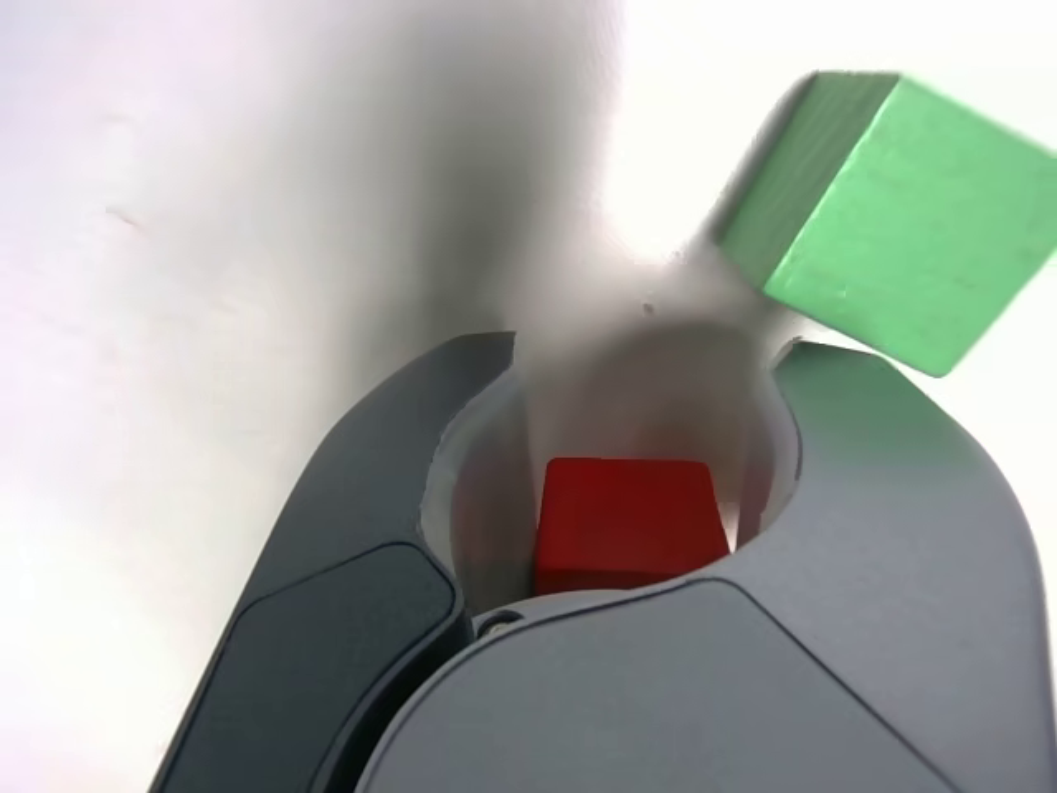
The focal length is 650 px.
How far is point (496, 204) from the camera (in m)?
0.151
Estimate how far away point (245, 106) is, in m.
0.145
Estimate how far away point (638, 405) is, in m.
0.172
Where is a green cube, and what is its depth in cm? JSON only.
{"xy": [894, 218], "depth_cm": 10.7}
